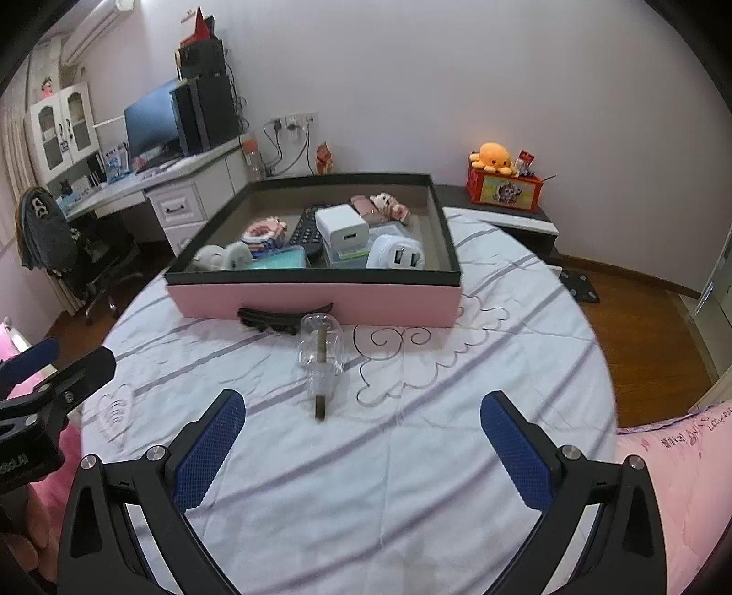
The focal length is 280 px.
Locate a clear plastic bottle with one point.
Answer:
[320, 353]

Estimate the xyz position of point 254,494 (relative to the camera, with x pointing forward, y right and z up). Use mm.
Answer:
(149, -70, -118)

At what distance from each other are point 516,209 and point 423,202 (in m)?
0.991

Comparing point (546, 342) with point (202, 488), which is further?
point (546, 342)

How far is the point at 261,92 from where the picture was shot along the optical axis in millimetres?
1027

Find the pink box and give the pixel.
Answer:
(316, 298)

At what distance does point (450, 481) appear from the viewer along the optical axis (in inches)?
5.88

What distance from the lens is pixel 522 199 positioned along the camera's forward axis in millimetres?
1058

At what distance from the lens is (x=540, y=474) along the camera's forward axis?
0.198ft

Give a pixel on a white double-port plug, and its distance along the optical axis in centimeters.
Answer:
[396,254], 20.9 centimeters

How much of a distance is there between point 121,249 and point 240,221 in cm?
171.9

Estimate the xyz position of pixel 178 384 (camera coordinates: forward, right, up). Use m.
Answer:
(0.209, -0.163, -0.063)

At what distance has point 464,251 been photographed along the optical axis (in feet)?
1.035

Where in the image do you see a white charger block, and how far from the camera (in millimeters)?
(341, 229), 256 millimeters

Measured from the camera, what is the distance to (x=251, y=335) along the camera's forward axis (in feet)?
0.809

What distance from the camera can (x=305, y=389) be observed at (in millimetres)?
207

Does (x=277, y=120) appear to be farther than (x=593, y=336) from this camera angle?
Yes

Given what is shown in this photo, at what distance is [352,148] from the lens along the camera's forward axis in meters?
1.229

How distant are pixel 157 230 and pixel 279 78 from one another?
154.3 centimetres

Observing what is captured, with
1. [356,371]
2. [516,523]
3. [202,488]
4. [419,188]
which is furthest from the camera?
[419,188]

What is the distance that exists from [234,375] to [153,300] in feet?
0.615
